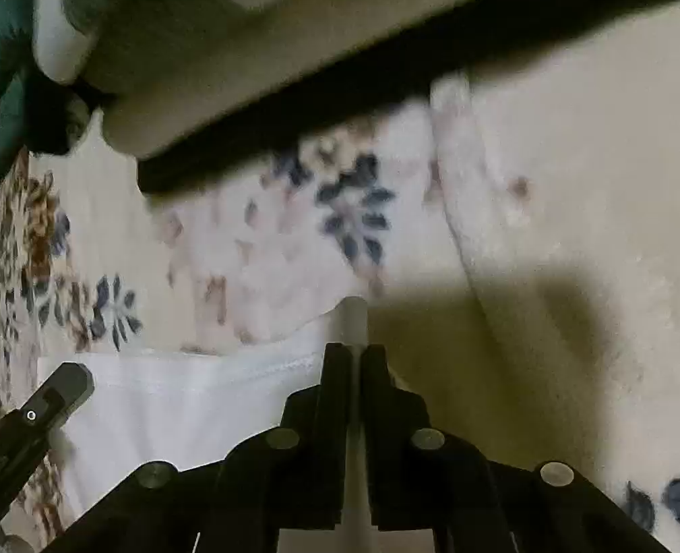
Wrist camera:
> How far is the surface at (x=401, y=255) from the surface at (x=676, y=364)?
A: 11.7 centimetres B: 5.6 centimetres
A
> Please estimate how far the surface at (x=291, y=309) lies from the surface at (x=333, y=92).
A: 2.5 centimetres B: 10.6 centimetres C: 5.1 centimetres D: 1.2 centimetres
B
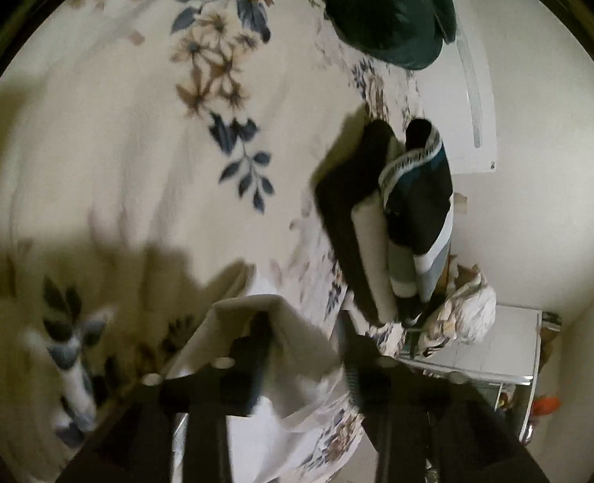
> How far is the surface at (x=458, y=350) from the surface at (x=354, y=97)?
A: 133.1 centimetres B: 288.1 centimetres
B
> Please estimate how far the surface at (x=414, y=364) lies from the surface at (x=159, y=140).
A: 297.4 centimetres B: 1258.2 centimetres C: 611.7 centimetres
A
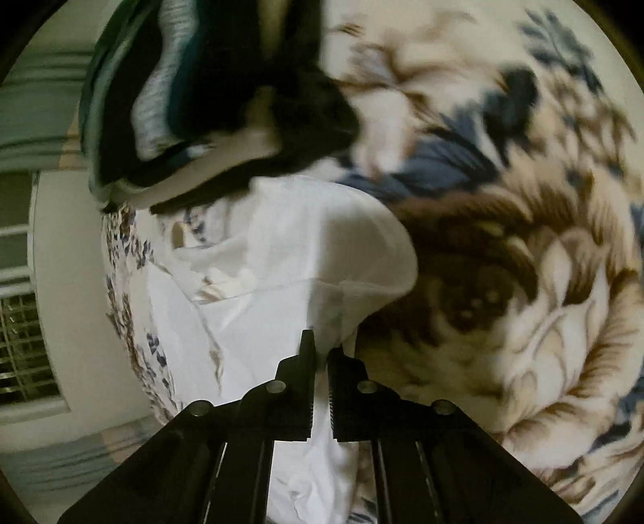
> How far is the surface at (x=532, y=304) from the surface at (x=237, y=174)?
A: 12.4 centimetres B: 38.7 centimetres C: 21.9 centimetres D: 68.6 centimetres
C
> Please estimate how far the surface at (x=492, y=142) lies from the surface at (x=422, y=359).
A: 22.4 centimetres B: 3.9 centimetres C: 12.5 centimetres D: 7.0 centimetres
C
